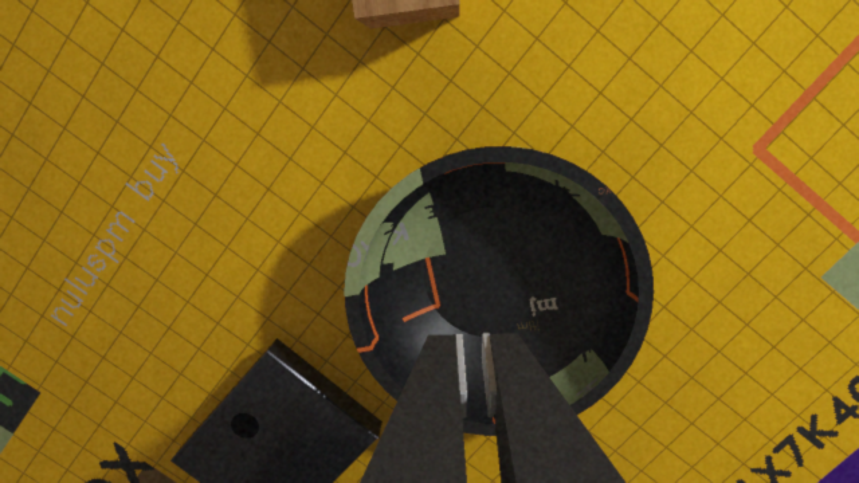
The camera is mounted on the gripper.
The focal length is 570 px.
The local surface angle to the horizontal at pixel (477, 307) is 0 degrees.
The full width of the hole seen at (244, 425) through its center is 11 millimetres.
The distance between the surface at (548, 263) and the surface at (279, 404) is 112 millimetres.
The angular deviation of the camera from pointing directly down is 15 degrees.
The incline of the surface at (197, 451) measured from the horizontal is 0 degrees.
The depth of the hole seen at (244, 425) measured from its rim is 9 millimetres.
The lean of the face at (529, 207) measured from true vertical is 56 degrees.
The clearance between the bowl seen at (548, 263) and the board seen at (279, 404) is 29 millimetres.
